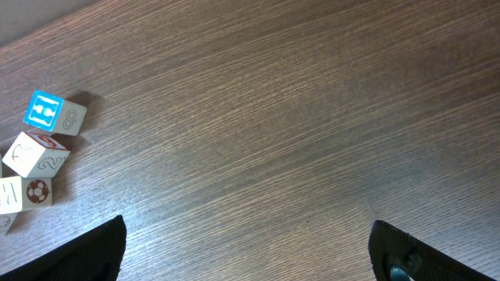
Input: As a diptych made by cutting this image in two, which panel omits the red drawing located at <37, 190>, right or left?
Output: right
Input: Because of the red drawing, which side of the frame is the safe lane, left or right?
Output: right
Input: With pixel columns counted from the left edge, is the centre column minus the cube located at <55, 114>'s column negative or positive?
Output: positive
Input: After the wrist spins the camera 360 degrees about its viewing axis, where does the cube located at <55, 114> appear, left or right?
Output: left
